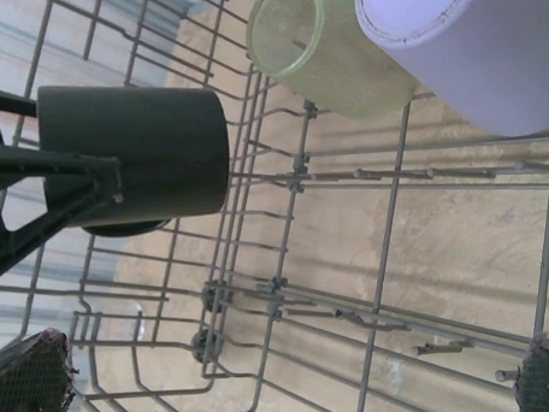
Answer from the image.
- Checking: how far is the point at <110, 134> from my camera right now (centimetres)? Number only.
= 24.4
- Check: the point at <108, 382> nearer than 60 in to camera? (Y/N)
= Y
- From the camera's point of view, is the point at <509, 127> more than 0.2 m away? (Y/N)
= Y
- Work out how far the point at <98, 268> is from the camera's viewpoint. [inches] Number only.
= 31.9
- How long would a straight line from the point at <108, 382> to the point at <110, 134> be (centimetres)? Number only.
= 55.8
